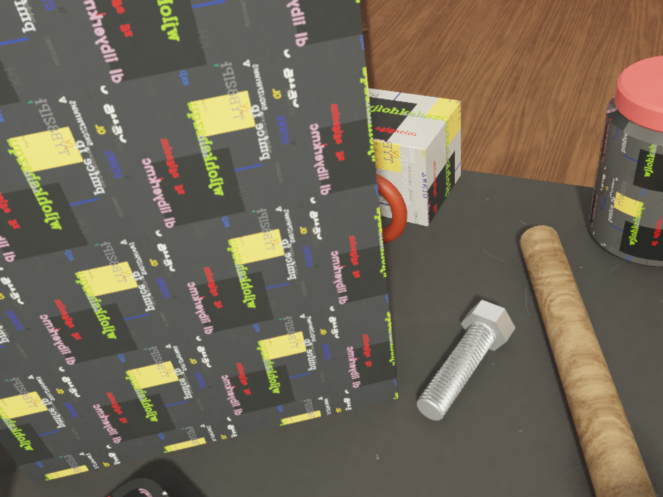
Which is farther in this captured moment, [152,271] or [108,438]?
[108,438]

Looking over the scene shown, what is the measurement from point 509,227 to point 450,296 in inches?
3.18

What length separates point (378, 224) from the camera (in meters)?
0.291

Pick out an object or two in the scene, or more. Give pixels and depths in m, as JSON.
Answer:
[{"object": "bolt", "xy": [466, 357], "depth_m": 0.364}]

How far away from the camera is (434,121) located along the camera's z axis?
1.527ft

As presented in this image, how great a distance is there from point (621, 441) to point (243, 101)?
230 millimetres

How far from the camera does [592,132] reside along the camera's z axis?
1.968 meters

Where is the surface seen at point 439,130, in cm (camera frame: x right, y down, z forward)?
(7.5, -8.2, 45.7)

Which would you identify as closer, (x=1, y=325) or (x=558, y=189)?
(x=1, y=325)

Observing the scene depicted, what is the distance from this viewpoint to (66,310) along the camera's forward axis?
0.946ft

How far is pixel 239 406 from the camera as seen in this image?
351 millimetres

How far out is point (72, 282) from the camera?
0.279 metres

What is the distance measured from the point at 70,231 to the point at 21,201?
0.070 ft

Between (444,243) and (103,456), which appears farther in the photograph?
(444,243)

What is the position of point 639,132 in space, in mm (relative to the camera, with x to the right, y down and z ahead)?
(174, -65, 373)

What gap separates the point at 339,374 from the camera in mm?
350

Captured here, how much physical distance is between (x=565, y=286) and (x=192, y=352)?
0.711 ft

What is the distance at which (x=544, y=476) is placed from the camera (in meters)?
0.327
